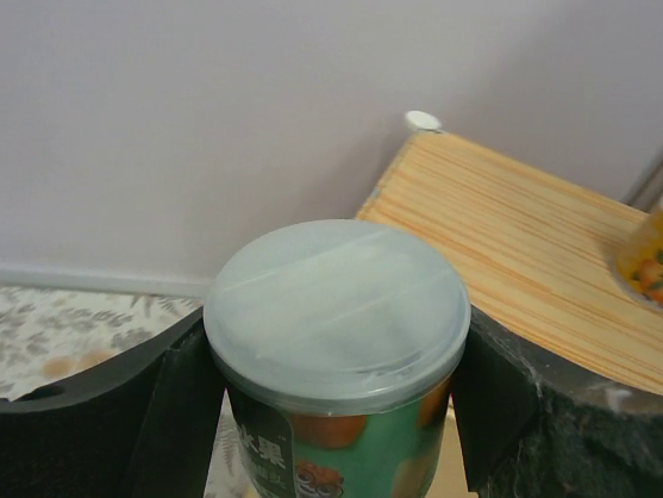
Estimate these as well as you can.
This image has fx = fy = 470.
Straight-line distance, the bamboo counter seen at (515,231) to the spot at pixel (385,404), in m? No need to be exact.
0.31 m
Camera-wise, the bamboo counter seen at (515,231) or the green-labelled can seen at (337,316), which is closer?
The green-labelled can
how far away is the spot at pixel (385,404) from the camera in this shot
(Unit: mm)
94 mm
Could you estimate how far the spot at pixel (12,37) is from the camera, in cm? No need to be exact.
42 cm
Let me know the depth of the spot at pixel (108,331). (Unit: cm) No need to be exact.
57 cm
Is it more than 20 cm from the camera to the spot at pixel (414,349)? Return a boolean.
False
